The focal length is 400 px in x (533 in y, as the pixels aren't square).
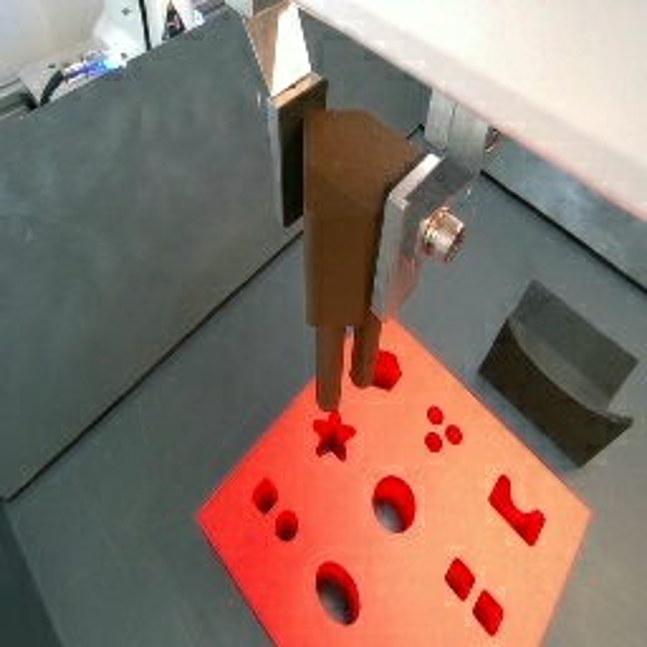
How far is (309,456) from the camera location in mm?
332

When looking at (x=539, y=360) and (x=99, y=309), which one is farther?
(x=539, y=360)

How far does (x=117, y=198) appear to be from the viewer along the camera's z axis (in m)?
0.379

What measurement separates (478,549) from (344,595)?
4.35 inches

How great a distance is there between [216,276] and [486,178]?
412mm

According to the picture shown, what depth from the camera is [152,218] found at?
401mm

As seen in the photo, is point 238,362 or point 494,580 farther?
point 238,362

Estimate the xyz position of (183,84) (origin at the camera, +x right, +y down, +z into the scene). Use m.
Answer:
(-0.138, -0.189, 0.409)

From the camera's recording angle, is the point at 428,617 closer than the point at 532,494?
Yes

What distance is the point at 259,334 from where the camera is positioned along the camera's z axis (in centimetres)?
44.4

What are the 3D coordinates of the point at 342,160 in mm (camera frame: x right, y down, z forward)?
(8, -39, 123)

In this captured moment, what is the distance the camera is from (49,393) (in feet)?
1.159

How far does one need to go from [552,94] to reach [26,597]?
40.2cm

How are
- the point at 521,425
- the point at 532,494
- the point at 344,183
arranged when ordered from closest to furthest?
the point at 344,183
the point at 532,494
the point at 521,425

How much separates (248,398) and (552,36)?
0.373m

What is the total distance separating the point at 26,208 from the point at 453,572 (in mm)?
422

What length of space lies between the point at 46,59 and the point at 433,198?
802 millimetres

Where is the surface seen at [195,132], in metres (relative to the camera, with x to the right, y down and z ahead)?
(-0.129, -0.156, 0.422)

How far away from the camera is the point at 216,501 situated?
312mm

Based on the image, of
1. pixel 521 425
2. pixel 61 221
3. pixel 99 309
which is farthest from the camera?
pixel 521 425

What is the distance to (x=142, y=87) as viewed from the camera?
384 mm

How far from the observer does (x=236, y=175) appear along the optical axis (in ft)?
1.488

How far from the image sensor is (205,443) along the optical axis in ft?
1.260
